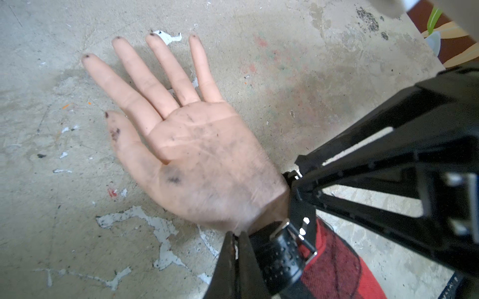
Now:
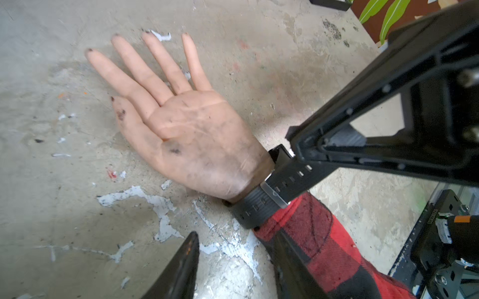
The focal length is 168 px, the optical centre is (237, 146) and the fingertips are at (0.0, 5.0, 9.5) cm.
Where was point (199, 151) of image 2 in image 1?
[203, 180]
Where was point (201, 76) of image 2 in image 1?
[209, 84]
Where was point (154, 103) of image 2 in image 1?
[155, 116]
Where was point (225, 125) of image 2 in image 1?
[235, 144]
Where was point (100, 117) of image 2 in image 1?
[103, 130]
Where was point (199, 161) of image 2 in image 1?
[202, 192]
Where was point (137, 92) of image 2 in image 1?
[137, 104]
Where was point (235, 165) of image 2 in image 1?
[244, 197]
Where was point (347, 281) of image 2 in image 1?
out of view
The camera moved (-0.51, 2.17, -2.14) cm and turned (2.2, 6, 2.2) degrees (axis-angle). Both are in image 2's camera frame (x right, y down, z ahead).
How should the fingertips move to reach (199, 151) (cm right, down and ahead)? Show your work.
Match in image 1: (203, 180)
Lens distortion: small
Without the rotation = (203, 180) rotated by (-2.2, -6, -2.2) degrees = (185, 189)
Disparity in y = 189 - 151 = 38 px
Pixels from centre = 189 - 146 = 43 px
Depth = (focal length * move down - pixels from centre * move ahead) / disparity = (168 * 2.17 - 43 * (-2.14)) / 38 = (364.56 - (-92.02)) / 38 = 456.58 / 38 = 12.0 cm
Right of the camera = (x - centre x) * depth / focal length = (199 - 237) * 12.0 / 168 = -2.7 cm
Down from the camera = (y - centre y) * depth / focal length = (151 - 146) * 12.0 / 168 = 0.4 cm
From the fingertips = (right, down, depth) - fingertips = (-2.7, 0.4, 12.0) - (0.0, 5.0, 9.5) = (-2.7, -4.6, 2.5) cm
Would closing now pinch that exact spot? no
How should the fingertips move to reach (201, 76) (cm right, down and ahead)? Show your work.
Match in image 1: (209, 84)
Lens distortion: small
Without the rotation = (209, 84) rotated by (-2.2, -6, -2.2) degrees = (189, 91)
Disparity in y = 91 - 76 = 15 px
Pixels from centre = 91 - 146 = -55 px
Depth = (focal length * move down - pixels from centre * move ahead) / disparity = (168 * 2.17 - (-55) * (-2.14)) / 15 = (364.56 - 117.7) / 15 = 246.86 / 15 = 16.5 cm
Right of the camera ~ -3.6 cm
Down from the camera ~ -6.5 cm
From the fingertips = (right, down, depth) - fingertips = (-3.6, -6.5, 16.5) - (0.0, 5.0, 9.5) = (-3.6, -11.5, 7.0) cm
Would closing now pinch that exact spot? no
